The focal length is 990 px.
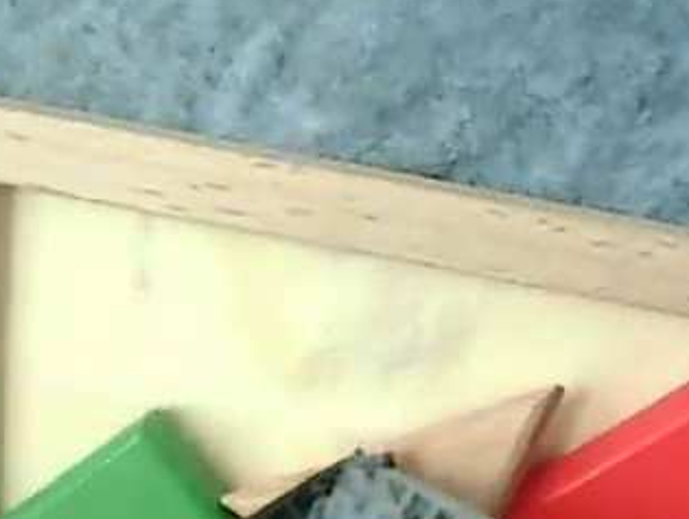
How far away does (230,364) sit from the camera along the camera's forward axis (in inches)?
5.26

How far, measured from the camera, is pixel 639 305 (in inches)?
4.62

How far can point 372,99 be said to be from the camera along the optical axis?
4.88 inches

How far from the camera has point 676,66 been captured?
11.6 centimetres

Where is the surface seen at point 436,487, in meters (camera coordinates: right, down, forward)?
(0.012, 0.030, 0.128)

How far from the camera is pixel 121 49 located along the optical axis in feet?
0.422

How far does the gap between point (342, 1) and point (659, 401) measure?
0.063m

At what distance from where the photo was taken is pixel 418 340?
0.127 meters

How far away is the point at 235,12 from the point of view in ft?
0.409

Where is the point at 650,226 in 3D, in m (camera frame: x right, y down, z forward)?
(0.037, -0.004, 0.117)

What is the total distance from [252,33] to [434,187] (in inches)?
1.15

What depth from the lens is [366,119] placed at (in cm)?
12.5

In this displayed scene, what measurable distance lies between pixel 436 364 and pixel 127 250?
43 millimetres

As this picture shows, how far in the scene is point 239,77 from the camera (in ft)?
0.416

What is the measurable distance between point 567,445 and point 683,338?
2.1 cm

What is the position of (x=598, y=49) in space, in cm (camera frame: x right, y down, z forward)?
(3.0, -2.5, 11.7)

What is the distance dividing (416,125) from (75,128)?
41 millimetres
